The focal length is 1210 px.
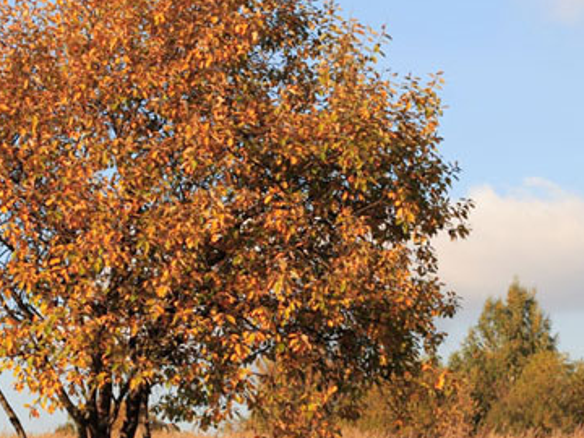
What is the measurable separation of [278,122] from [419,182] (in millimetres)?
1792

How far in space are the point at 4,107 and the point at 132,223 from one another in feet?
5.69

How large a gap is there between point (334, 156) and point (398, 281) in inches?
58.1

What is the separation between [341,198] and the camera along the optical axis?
12886mm

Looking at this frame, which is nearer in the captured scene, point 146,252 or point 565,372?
point 146,252

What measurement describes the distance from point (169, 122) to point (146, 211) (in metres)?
1.18

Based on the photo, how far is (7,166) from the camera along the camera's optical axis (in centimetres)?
1235

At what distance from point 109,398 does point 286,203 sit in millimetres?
3162

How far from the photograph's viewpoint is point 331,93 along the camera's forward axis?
12533 mm

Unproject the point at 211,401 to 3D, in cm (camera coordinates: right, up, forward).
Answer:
(-81, -183, 1221)

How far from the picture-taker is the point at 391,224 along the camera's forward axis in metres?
13.2

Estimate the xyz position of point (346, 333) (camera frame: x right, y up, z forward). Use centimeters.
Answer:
(58, -122, 1301)

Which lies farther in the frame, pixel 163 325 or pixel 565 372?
pixel 565 372

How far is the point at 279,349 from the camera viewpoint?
12.1m

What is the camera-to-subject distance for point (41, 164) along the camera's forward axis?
1187 cm

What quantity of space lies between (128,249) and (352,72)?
3027 millimetres

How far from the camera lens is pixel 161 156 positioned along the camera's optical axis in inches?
470

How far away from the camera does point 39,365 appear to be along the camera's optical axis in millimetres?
11786

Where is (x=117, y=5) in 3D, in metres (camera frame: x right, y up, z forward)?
(-1.82, 2.23, 12.60)

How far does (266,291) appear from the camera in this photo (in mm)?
11735
